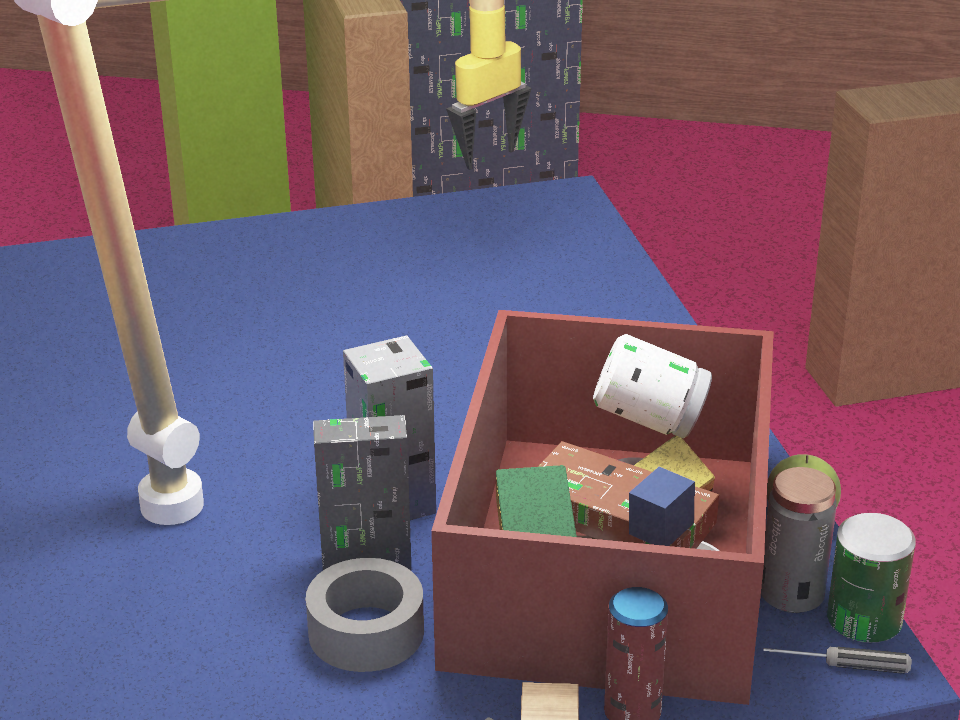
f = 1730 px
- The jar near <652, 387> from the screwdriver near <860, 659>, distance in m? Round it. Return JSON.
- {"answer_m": 0.3}
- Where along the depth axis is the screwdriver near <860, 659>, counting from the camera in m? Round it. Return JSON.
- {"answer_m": 1.7}
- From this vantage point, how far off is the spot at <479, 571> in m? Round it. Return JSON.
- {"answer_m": 1.6}
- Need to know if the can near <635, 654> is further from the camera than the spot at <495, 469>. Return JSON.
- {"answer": false}
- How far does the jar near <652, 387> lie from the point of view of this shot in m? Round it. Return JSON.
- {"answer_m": 1.8}
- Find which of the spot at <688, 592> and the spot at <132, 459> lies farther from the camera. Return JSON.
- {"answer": "spot at <132, 459>"}
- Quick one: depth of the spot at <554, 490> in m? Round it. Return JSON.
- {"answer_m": 1.7}
